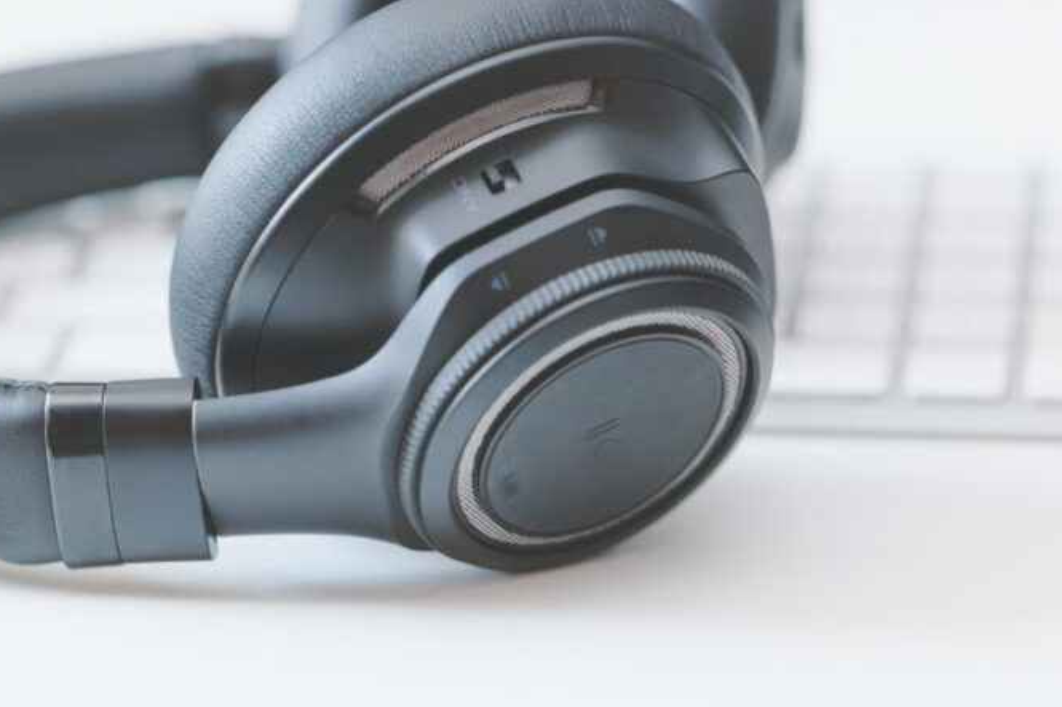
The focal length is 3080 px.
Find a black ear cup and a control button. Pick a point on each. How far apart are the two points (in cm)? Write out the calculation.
Black ear cup: at (392, 78), depth ≈ 47.0 cm
Control button: at (602, 436), depth ≈ 48.2 cm
Difference in the image plane ≈ 6.5 cm
Depth difference = 48.2 - 47.0 = 1.2 cm
Distance = √(difference in the image plane² + depth difference²) = √(6.5² + 1.2²) = 6.6 cm
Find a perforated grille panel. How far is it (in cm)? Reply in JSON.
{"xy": [473, 133], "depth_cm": 47.5}
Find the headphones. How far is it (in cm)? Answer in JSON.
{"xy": [336, 227], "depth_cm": 47.8}
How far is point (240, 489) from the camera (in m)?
0.48
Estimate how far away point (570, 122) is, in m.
0.48
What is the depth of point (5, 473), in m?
0.48
